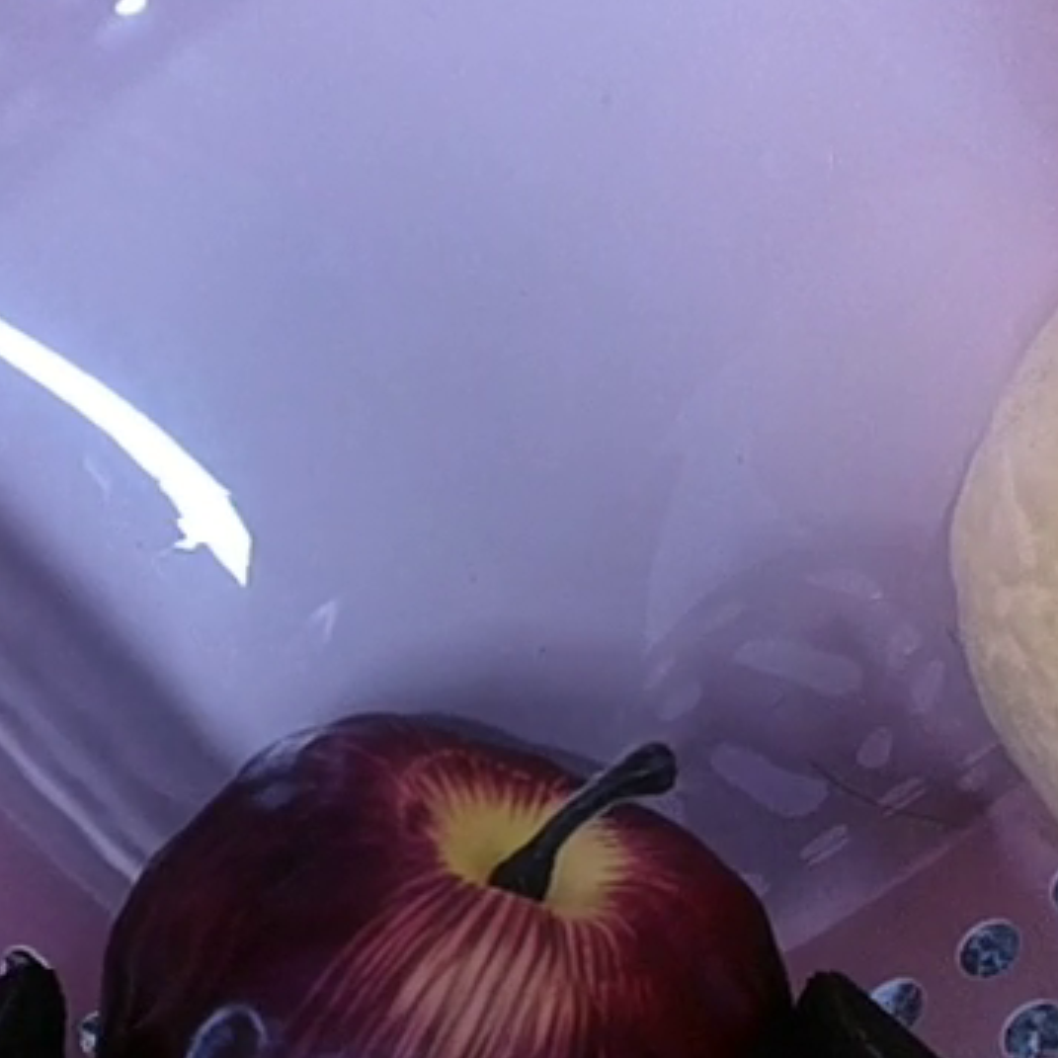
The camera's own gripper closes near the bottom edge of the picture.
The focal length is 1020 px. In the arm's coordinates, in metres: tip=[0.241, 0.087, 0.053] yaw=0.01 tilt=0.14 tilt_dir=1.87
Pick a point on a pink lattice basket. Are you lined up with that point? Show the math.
Pink lattice basket: pixel (143, 294)
Going straight down, the gripper lands at: (439, 832)
Offset right in the image: about -0.033 m
Offset up in the image: about 0.069 m
Image right, in the arm's axes = (cos(yaw), sin(yaw)) = (cos(0.01), sin(0.01)) = (1.000, 0.010)
Image up, in the arm's axes = (-sin(yaw), cos(yaw)) = (-0.010, 1.000)
Move = offset right * image right + offset up * image up = -0.033 * (1.000, 0.010) + 0.069 * (-0.010, 1.000) = (-0.034, 0.069) m
Target = tip + move = (0.241, 0.087) + (-0.034, 0.069) = (0.207, 0.156) m
Length of the move = sqrt((-0.034)^2 + 0.069^2) = 0.077 m
Lined up (within 0.02 m)? 0.077 >= 0.02, so no
